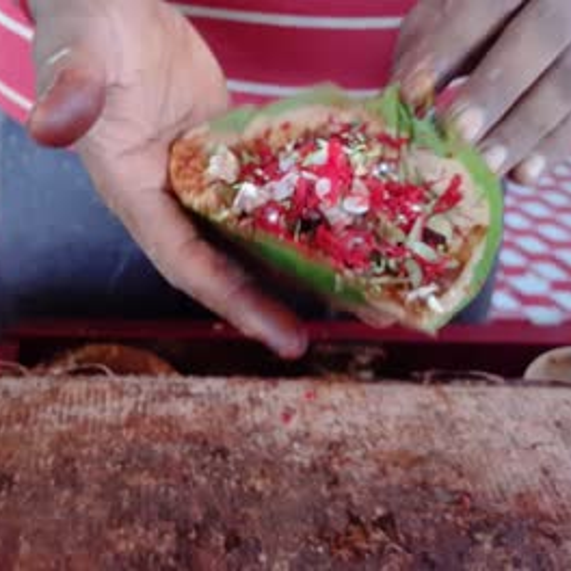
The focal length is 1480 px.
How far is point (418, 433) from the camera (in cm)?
47.5
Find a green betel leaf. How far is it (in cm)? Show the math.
Position in the image: (401, 128)
Edge pixels: (210, 128), (502, 219)
Span in pixels = √((502 - 210)² + (219 - 128)²) = 306 px
Actual span ≈ 11.0 cm
Depth = focal length × actual span / span in pixels = 1480 × 11.0 / 306 = 53.2 cm
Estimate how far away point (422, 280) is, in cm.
51.8
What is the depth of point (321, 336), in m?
0.612
